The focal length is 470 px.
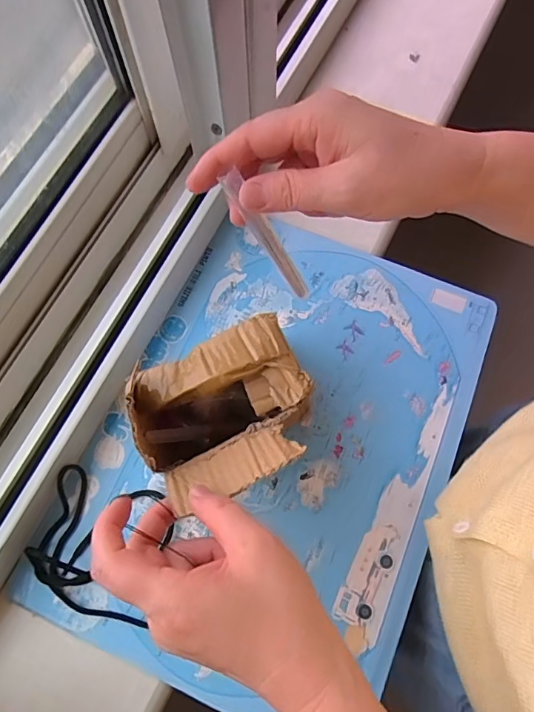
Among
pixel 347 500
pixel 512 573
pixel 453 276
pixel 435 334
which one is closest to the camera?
pixel 512 573

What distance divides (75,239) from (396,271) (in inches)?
12.11

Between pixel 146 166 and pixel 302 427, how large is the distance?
0.289 metres

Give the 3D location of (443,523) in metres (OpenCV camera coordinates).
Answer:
(0.127, 0.121, 0.342)

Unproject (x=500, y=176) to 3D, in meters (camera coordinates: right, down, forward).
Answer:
(0.119, -0.091, 0.239)

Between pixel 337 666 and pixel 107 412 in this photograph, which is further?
pixel 107 412

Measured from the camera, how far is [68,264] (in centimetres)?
45.7

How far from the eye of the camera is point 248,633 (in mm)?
218

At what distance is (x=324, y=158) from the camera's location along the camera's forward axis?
0.246 metres

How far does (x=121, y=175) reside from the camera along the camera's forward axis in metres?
0.444

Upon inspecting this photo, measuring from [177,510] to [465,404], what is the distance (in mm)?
271

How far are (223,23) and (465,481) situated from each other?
361mm

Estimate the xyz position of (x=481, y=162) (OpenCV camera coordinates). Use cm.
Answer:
(10.9, -9.8, 23.9)

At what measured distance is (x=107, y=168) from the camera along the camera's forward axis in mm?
432

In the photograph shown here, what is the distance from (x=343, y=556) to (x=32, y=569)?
0.805ft

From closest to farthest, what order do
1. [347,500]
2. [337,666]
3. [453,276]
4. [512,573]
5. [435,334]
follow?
[337,666] < [512,573] < [347,500] < [435,334] < [453,276]

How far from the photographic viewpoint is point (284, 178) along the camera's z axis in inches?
9.86

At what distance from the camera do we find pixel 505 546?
0.293 m

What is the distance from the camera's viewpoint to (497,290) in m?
0.650

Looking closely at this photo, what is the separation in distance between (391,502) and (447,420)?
0.086 meters

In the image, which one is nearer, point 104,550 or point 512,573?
point 104,550

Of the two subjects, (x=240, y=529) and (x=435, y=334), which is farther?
(x=435, y=334)

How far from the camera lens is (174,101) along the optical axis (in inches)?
14.60
